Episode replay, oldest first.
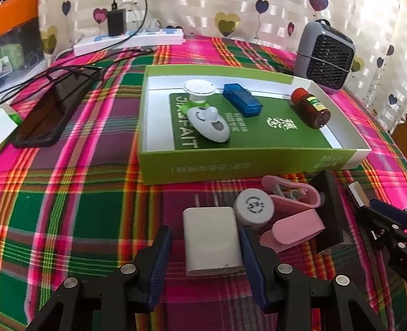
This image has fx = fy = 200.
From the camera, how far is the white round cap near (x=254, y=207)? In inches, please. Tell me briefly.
About 5 in.
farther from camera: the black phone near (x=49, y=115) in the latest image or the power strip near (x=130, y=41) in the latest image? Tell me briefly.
The power strip.
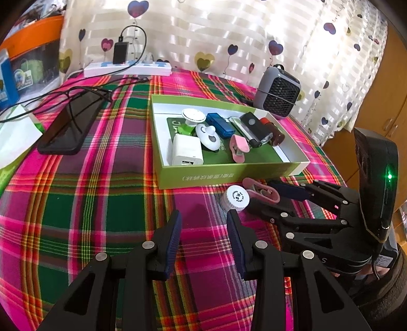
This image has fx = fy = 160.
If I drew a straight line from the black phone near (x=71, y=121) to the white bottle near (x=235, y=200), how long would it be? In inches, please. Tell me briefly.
About 10 in.
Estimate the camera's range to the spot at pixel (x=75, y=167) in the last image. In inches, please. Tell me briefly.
Estimated at 5 in.
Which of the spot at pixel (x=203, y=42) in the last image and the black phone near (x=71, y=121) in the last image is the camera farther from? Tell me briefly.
The spot at pixel (x=203, y=42) in the last image.
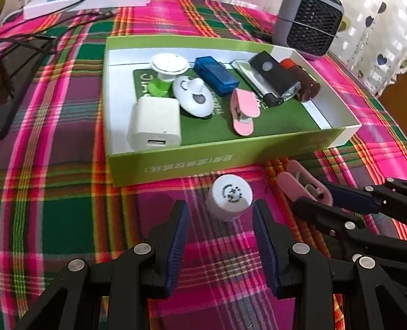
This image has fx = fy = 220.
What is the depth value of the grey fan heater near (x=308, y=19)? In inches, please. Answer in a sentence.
It's 11 in away.
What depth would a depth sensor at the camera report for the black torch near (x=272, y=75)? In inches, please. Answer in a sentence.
The camera is 9 in from the black torch near (x=272, y=75).
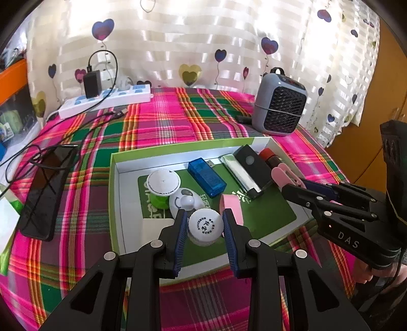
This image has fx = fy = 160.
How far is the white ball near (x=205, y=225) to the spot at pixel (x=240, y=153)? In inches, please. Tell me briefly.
About 6 in apart.
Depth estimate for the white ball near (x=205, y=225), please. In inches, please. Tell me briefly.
4 in.
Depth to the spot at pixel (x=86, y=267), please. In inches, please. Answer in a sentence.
It's 4 in away.
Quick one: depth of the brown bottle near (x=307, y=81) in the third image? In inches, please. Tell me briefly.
About 9 in.
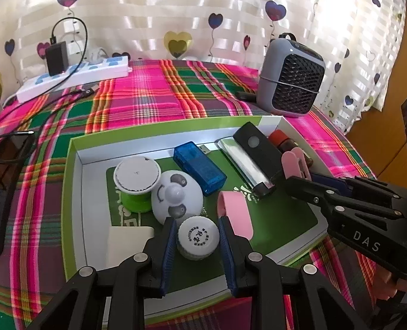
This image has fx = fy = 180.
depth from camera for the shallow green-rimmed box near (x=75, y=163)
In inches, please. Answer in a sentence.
The depth is 5 in.
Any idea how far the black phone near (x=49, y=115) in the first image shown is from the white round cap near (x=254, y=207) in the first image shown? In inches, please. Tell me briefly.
Best guess: 9 in.
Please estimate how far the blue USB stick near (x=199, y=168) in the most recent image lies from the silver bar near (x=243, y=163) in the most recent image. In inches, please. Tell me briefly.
Roughly 2 in in a straight line.
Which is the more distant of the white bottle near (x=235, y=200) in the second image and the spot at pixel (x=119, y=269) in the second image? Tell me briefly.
The white bottle near (x=235, y=200) in the second image.
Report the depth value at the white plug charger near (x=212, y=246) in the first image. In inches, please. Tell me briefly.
4 in from the camera.
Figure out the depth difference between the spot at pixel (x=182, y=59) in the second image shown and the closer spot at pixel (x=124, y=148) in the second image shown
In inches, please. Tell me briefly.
11 in farther.
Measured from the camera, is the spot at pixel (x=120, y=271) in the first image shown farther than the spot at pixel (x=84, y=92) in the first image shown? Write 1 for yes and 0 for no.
0
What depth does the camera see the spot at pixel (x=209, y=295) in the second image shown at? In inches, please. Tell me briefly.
Roughly 4 in from the viewpoint.
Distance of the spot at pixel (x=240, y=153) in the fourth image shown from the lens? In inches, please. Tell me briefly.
Roughly 9 in.
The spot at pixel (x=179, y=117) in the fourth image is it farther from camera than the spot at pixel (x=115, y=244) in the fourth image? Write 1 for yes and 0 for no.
1
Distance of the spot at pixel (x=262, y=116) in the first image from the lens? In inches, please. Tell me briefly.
Approximately 9 in.
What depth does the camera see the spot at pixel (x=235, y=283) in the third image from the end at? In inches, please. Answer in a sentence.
The depth is 5 in.
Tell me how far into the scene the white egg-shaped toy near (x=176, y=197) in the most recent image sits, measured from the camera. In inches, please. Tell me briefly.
5 in, roughly.
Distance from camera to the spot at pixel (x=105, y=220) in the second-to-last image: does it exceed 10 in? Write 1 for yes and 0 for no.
0
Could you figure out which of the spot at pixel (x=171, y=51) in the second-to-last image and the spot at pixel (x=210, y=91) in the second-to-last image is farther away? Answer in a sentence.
I'd go with the spot at pixel (x=210, y=91) in the second-to-last image.
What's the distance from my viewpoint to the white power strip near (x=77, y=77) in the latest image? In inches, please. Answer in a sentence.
The depth is 10 in.
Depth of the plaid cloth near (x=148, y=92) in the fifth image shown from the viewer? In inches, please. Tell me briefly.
About 10 in.
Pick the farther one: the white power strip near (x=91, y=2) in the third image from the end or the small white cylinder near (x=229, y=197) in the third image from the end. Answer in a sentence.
The more distant is the white power strip.
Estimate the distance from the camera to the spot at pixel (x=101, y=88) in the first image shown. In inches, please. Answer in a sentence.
The camera is 9 in from the spot at pixel (x=101, y=88) in the first image shown.
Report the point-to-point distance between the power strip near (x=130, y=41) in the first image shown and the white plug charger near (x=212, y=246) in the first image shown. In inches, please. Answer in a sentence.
I get 17 in.
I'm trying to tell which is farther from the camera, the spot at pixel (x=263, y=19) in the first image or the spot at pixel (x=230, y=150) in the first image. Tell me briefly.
the spot at pixel (x=263, y=19) in the first image
